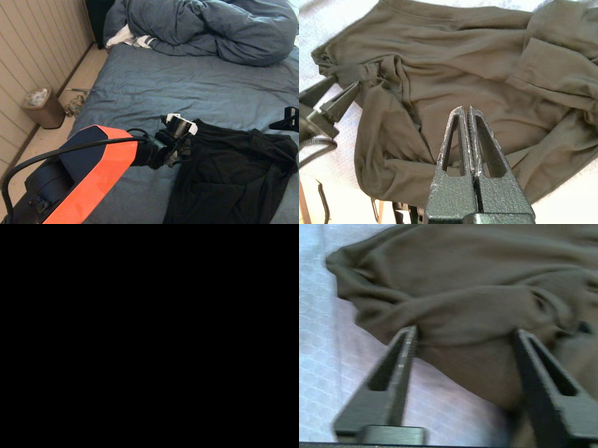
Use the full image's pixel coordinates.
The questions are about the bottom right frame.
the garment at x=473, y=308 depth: 10 centimeters
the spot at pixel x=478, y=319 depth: 10 centimeters
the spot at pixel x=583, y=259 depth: 13 centimeters
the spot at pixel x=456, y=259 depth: 11 centimeters
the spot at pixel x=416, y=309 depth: 10 centimeters
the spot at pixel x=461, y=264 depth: 11 centimeters
